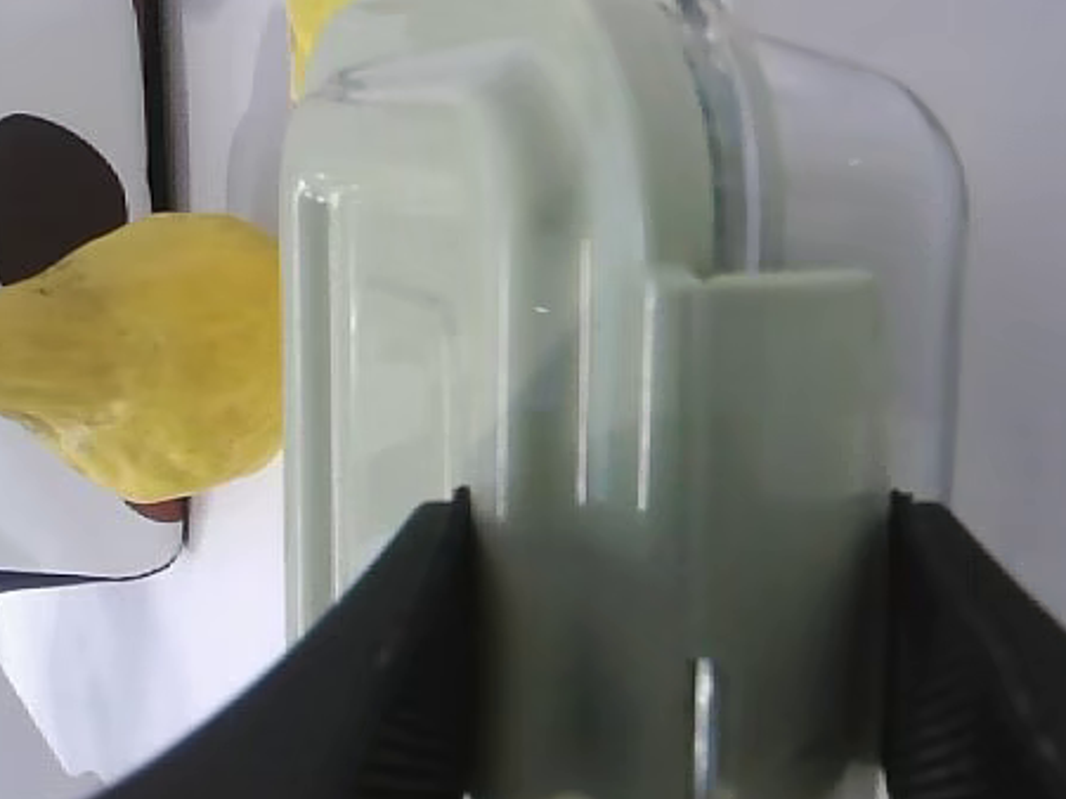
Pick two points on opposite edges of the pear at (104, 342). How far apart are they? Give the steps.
Real span ≈ 6.0 cm
Edge pixels: (104, 237), (104, 485)
Apparent span = 485 − 237 = 248 px
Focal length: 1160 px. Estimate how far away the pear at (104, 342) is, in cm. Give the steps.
Distance from the camera = focal length × real span ÷ apparent span = 1160 × 6.0 ÷ 248 = 28.1 cm
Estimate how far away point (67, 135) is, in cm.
34.3
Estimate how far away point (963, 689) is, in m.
0.088
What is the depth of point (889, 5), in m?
0.158
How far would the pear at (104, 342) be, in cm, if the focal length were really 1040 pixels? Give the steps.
Distance from the camera = focal length × real span ÷ apparent span = 1040 × 6.0 ÷ 248 = 25.2 cm
